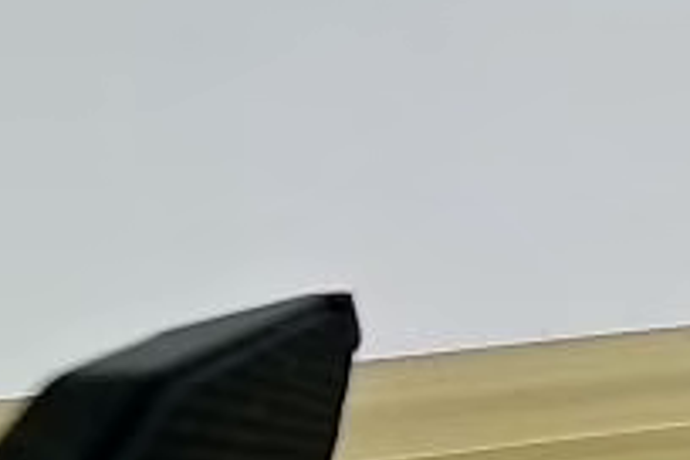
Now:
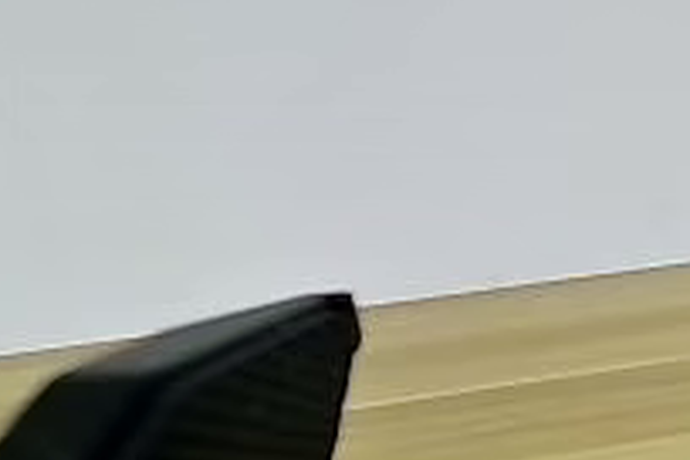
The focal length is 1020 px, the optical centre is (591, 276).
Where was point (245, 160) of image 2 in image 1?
[308, 211]
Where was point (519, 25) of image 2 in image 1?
[576, 86]
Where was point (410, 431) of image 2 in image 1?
out of view
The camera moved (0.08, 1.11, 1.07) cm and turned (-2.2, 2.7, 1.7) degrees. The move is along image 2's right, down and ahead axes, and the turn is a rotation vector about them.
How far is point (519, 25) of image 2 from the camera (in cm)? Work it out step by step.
Match in image 1: (576, 86)
Lens distortion: small
With the camera's turn undone = (576, 86) rotated by (2.2, -2.7, -1.7) degrees = (521, 46)
Shift in y = 46 - 25 = 21 px
Pixels from centre = 46 - 276 = -230 px
Depth = (focal length * move down - pixels from centre * move ahead) / shift = (1020 * 1.11 - (-230) * 1.07) / 21 = (1132.2 - (-246.1)) / 21 = 1378.3 / 21 = 65.6 cm
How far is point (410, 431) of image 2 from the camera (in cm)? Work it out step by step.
Match in image 1: out of view, so can't triangulate
Depth ~ 51.0 cm
